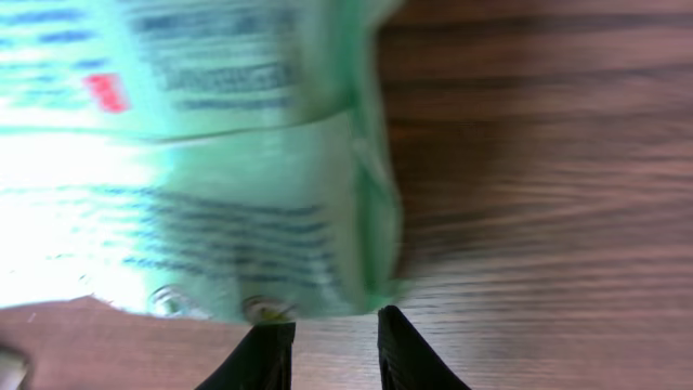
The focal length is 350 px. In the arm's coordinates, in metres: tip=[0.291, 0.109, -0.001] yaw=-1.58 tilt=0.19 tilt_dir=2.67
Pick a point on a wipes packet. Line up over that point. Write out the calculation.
Wipes packet: pixel (200, 205)
Spot straight below the gripper: (345, 301)
Gap right in the image ≈ -0.021 m
Gap up in the image ≈ 0.049 m
Image right, in the arm's axes = (cos(yaw), sin(yaw)) = (cos(-1.58), sin(-1.58)) = (-0.009, -1.000)
Image up, in the arm's axes = (-sin(yaw), cos(yaw)) = (1.000, -0.009)
Move = gap right × image right + gap up × image up = -0.021 × (-0.009, -1.000) + 0.049 × (1.000, -0.009) = (0.049, 0.021) m
Target = tip + move = (0.291, 0.109) + (0.049, 0.021) = (0.340, 0.130) m
Length of the move = √(0.049² + 0.021²) = 0.053 m
Lined up to begin with (within 0.02 m)? 0.053 ≥ 0.02, so no
